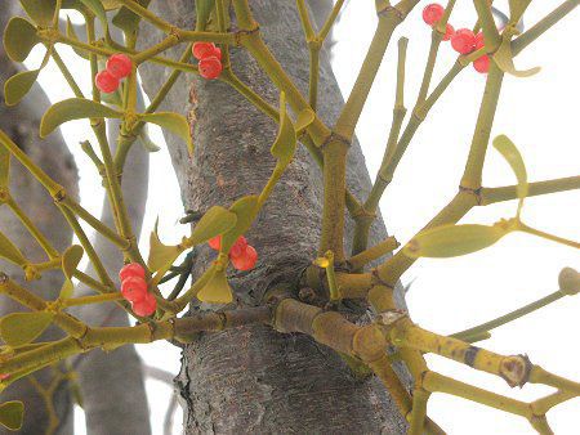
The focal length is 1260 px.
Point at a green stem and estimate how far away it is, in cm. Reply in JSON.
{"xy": [482, 129], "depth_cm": 54.1}
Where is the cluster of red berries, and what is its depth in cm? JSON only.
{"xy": [137, 290], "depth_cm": 56.1}
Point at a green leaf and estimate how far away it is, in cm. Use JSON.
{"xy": [453, 241], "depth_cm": 48.0}
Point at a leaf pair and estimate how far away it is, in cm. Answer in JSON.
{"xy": [108, 112], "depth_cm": 57.3}
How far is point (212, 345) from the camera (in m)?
0.69
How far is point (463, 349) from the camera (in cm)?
46.4
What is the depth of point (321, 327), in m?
0.58
